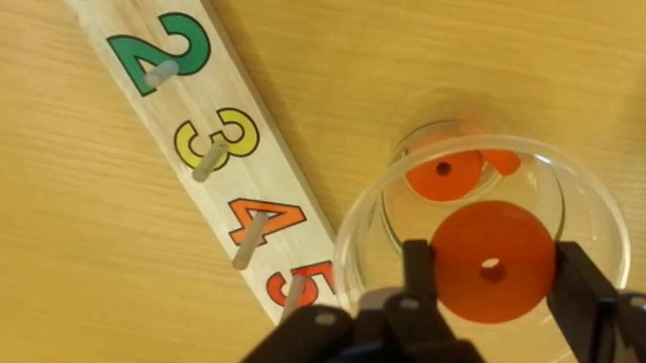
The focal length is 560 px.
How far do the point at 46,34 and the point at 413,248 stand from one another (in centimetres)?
20.8

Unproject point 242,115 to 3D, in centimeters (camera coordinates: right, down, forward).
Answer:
(-3.6, -3.0, 26.6)

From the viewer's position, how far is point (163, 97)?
0.874ft

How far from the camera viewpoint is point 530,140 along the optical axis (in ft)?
0.828

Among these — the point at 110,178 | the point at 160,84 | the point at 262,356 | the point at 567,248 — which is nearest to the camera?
the point at 262,356

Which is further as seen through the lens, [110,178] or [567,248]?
[110,178]

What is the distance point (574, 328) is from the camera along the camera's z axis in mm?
140

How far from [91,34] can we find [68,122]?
5.4 centimetres

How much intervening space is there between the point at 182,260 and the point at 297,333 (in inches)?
8.62

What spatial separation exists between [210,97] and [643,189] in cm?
21.7

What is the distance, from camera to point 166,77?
249 millimetres

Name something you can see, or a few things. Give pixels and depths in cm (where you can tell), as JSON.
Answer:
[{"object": "wooden numbered peg board", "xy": [203, 129], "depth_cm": 27.1}, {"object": "clear cup", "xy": [625, 250]}, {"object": "orange disc", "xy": [468, 298], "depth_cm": 15.8}]

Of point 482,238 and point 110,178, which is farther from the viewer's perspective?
point 110,178

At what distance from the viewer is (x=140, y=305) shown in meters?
0.336

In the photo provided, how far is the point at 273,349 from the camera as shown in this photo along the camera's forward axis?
0.109 metres

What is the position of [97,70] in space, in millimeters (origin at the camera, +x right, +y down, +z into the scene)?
(-103, -51, 278)

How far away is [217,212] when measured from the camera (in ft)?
0.949

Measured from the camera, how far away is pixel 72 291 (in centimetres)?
33.6
